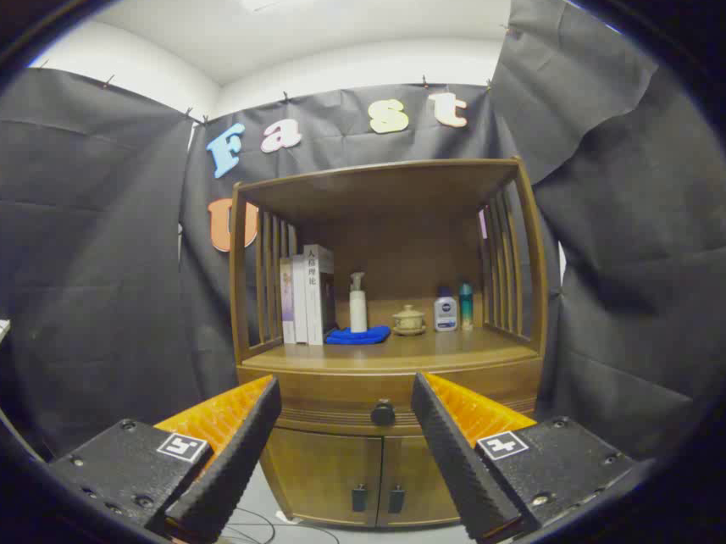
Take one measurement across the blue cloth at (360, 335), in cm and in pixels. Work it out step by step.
Physical span ≈ 15.2 cm
Edges: (326, 338), (388, 334)
Span in pixels = √((388 - 326)² + (338 - 334)²) = 62 px
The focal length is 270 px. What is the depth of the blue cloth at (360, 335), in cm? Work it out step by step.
Distance = focal length · physical span / span in pixels = 270 · 15.2 / 62 = 66.2 cm
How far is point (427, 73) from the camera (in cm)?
122.1
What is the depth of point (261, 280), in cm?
56.9
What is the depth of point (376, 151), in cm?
119.1
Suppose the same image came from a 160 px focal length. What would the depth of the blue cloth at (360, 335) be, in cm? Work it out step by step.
Distance = focal length · physical span / span in pixels = 160 · 15.2 / 62 = 39.2 cm
